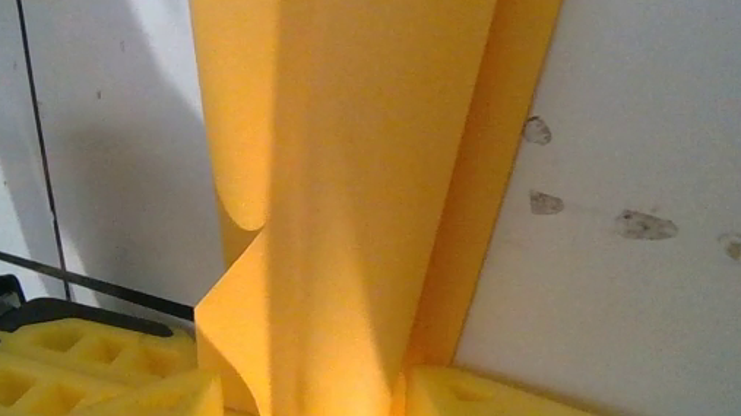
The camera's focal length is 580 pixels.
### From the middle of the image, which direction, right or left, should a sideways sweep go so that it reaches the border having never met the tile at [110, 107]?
Right

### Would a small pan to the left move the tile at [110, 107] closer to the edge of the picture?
No

